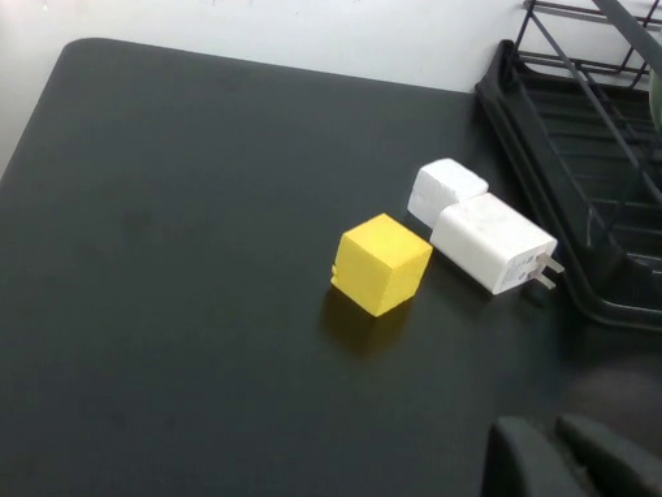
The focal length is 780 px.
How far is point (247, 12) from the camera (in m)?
0.669
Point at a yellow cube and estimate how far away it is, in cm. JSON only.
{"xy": [380, 259], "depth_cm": 42.1}
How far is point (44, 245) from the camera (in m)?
0.444
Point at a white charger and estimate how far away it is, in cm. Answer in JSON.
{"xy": [501, 249], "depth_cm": 45.6}
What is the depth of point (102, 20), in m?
0.674
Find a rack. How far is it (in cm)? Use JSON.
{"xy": [579, 135], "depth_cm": 63.0}
